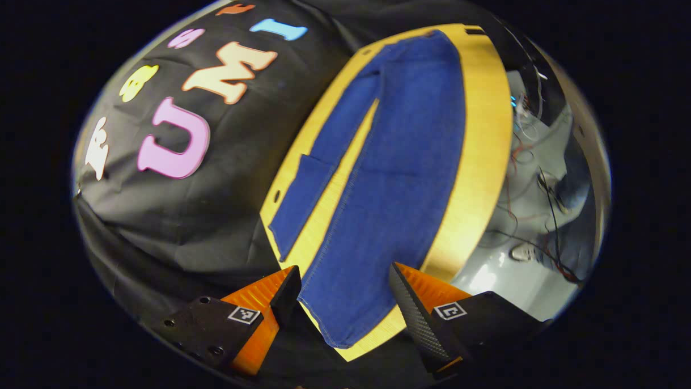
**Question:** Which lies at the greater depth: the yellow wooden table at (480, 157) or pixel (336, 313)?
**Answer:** pixel (336, 313)

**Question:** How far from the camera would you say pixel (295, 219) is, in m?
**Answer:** roughly 0.471 m

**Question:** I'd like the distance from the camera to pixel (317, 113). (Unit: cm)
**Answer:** roughly 67.3 cm

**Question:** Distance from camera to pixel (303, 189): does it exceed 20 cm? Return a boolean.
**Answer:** true

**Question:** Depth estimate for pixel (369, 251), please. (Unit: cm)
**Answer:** roughly 25.9 cm

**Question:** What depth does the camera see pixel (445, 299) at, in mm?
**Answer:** roughly 76 mm

